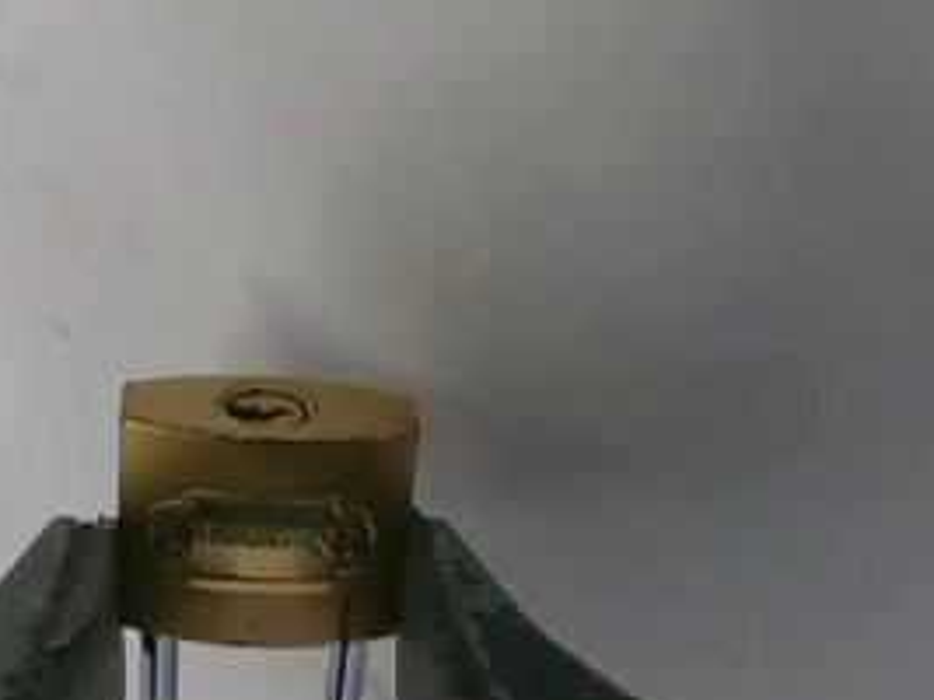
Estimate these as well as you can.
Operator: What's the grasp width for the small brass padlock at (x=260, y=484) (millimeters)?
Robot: The small brass padlock at (x=260, y=484) has a width of 28mm.
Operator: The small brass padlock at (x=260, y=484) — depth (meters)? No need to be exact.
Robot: In this image, the depth of the small brass padlock at (x=260, y=484) is roughly 0.13m.
